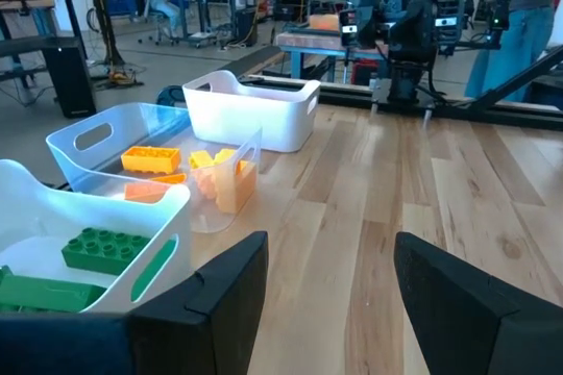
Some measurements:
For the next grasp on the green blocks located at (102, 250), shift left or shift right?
Measured against the claw, the green blocks located at (102, 250) lies left.
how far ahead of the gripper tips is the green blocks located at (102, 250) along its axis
In the pointing direction, the distance still to close between the jaws and the green blocks located at (102, 250) is 15.2 cm.
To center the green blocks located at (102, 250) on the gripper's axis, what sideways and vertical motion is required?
The in-plane displacement from the gripper axis to the green blocks located at (102, 250) amounts to 18.3 cm left and 8.9 cm down.
